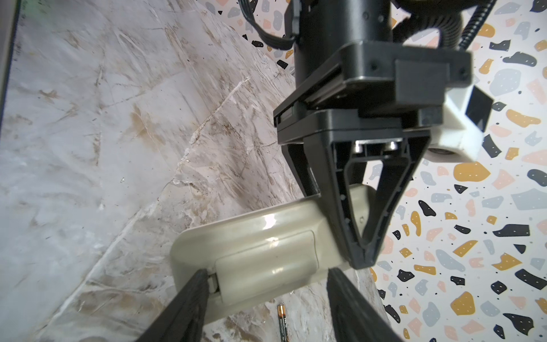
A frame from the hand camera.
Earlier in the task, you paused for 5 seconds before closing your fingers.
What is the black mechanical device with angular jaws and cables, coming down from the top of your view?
It is a robot gripper.
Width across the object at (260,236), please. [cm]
roughly 4.7 cm
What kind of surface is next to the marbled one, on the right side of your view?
A white surface with a multicoloured, terrazzo-like speckle is next to the marbled one.
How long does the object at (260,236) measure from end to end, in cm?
roughly 8.7 cm
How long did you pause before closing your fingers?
5 seconds
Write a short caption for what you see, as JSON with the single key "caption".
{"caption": "A black robot gripper at a pale, rounded oblong object, with marbled and speckled surfaces behind"}
